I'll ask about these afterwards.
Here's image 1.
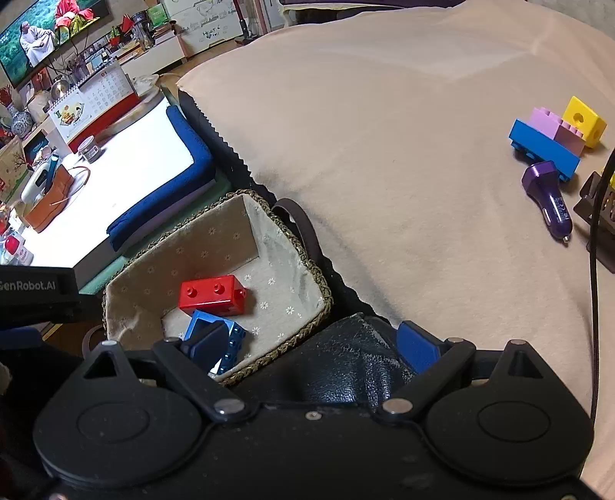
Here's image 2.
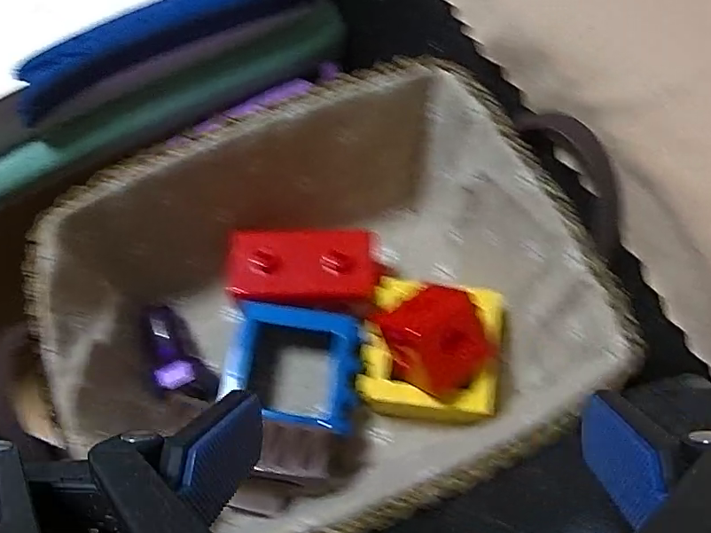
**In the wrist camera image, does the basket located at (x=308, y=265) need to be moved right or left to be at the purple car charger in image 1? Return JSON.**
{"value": "right"}

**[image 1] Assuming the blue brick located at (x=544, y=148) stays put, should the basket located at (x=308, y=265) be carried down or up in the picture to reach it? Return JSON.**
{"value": "up"}

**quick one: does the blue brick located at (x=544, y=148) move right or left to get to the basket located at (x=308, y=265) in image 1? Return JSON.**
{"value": "left"}

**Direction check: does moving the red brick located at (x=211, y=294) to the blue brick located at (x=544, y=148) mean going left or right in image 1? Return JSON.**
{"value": "right"}

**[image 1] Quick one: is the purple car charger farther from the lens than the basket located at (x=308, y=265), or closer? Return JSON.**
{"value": "closer"}

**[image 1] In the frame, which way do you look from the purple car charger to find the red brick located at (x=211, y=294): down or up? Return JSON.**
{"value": "down"}

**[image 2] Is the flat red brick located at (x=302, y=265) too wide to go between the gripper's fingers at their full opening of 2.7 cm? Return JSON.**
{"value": true}

